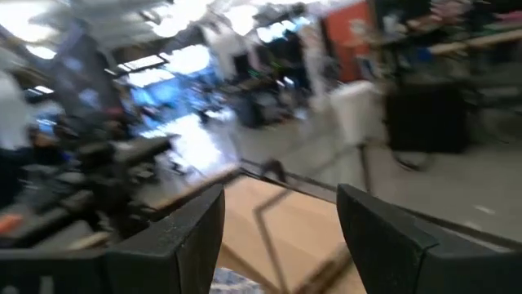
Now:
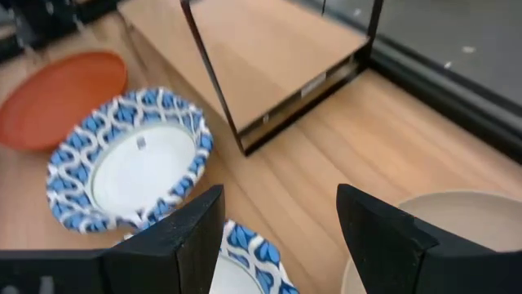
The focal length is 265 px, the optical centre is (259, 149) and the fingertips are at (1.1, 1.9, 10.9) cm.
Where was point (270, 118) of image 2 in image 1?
[312, 284]
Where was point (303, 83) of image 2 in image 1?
[331, 253]
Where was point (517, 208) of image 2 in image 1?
out of view
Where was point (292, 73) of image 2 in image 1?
[319, 245]
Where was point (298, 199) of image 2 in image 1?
out of view
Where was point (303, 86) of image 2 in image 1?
[332, 254]
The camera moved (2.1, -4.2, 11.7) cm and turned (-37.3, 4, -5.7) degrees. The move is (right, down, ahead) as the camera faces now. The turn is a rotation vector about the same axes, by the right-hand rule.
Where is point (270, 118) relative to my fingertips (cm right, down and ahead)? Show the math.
Same point in image 1: (312, 284)
Lens distortion: small, but the shift is too small to rely on once the turn is undone
Depth by eye ≈ 28.9 cm
Right of the camera = (x - centre x) × depth / focal length = (270 - 259) × 28.9 / 265 = 1.2 cm
Down from the camera = (y - centre y) × depth / focal length = (118 - 149) × 28.9 / 265 = -3.4 cm
Offset = (right, down, depth) - fingertips = (1.2, -3.4, 28.9) - (1.1, 1.9, 10.9) = (0.1, -5.3, 18.0) cm
Would closing now pinch that exact spot? no
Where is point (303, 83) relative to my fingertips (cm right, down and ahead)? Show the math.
Same point in image 1: (331, 253)
Lens distortion: small
With the camera's turn undone = (331, 253) rotated by (37.3, -4, 5.7) degrees = (307, 79)
Disparity in x = 307 - 303 = 4 px, too small to triangulate
Depth by eye ≈ 29.2 cm
Right of the camera = (x - centre x) × depth / focal length = (303 - 259) × 29.2 / 265 = 4.8 cm
Down from the camera = (y - centre y) × depth / focal length = (83 - 149) × 29.2 / 265 = -7.3 cm
Offset = (right, down, depth) - fingertips = (4.8, -7.3, 29.2) - (1.1, 1.9, 10.9) = (3.7, -9.2, 18.3) cm
Would closing now pinch that exact spot? no
